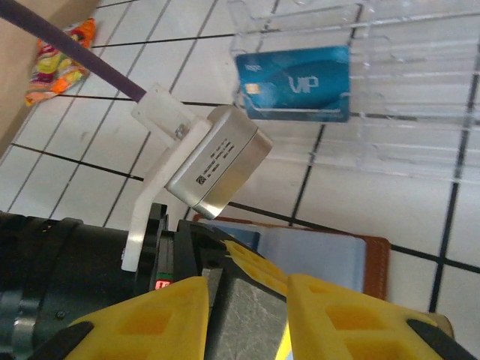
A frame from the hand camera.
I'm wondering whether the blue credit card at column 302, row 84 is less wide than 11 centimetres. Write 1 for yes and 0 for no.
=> 1
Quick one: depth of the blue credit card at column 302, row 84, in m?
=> 0.215 metres
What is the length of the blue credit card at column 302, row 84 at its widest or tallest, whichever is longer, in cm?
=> 8.3 centimetres
